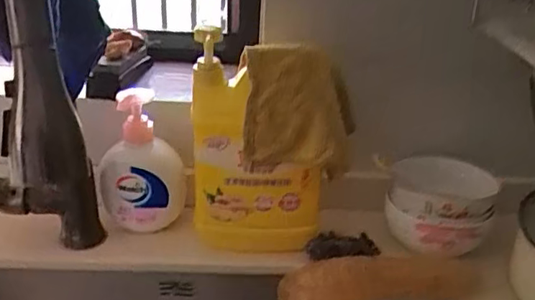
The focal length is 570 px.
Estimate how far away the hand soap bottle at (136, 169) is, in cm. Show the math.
Edge pixels: (141, 88), (141, 232)
True size ~ 17.3 cm
Size in pixels = 232 - 88 = 144 px
Depth = focal length * true size / size in pixels = 570 * 17.3 / 144 = 68.5 cm
